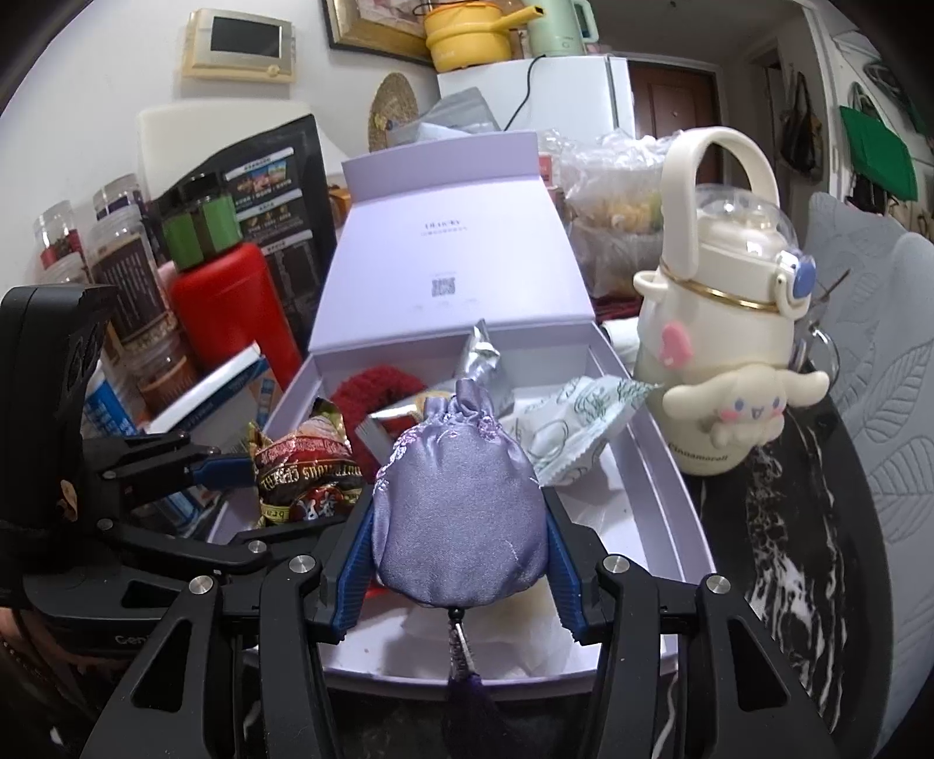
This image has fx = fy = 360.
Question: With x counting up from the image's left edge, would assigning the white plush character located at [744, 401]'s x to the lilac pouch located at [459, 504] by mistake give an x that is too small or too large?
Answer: Too large

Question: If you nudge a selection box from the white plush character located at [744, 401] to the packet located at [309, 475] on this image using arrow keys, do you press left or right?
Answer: Left

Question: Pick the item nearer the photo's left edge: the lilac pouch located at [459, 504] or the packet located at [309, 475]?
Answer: The packet

